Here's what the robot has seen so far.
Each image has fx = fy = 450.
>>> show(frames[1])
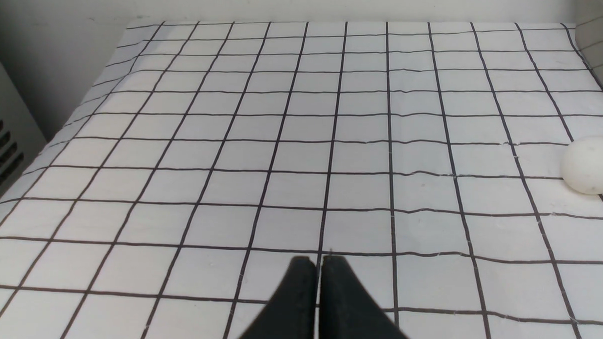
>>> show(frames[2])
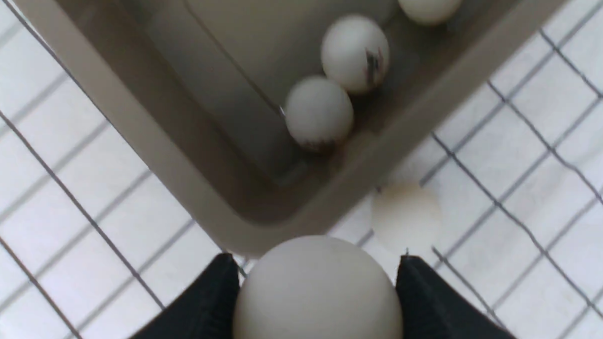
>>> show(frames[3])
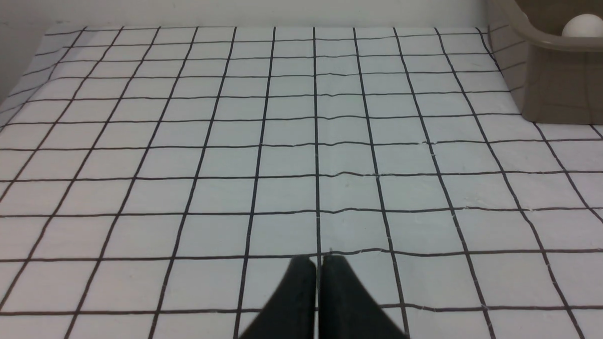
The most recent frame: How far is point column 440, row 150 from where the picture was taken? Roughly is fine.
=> 35 centimeters
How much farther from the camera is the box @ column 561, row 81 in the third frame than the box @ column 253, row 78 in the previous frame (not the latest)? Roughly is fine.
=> 7 centimeters
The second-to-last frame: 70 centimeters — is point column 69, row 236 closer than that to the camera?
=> yep
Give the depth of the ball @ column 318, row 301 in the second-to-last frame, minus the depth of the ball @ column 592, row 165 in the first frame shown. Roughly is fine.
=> -19 centimeters
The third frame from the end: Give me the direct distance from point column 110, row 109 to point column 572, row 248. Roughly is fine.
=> 38 centimeters
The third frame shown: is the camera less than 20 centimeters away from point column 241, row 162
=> nope
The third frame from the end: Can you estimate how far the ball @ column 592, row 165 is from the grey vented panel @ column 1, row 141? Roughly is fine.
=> 67 centimeters
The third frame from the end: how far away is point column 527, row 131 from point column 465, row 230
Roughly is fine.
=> 12 centimeters
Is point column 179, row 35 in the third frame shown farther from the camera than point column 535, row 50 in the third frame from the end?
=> yep
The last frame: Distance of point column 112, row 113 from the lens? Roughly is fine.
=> 40 centimeters
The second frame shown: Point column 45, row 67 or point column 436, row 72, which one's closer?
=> point column 436, row 72
